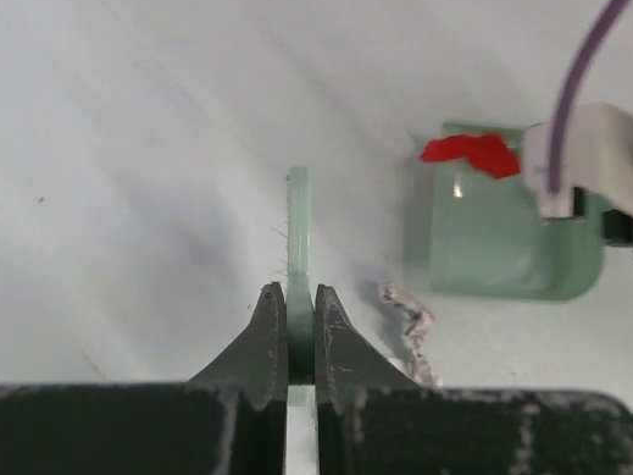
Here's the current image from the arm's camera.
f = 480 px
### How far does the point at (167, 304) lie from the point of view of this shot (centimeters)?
It's 36.3 cm away.

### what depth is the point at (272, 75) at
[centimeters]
Roughly 40.3 cm from the viewpoint.

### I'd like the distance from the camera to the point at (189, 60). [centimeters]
It's about 39.5 cm away.

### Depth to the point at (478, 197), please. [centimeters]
Its depth is about 41.0 cm.

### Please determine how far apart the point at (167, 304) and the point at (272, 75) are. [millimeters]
About 208 mm, straight-line.

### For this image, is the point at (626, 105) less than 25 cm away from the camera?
No.

